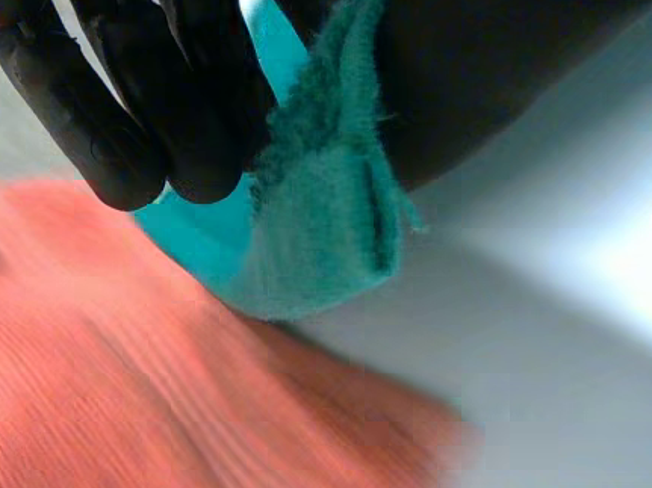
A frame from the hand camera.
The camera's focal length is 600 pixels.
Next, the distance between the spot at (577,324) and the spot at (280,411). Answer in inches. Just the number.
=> 4
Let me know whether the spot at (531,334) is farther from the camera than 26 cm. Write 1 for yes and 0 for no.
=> 0
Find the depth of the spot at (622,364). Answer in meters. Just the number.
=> 0.16
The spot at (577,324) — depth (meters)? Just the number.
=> 0.17
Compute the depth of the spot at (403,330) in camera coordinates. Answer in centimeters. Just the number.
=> 21
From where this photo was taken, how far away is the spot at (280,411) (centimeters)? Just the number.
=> 20
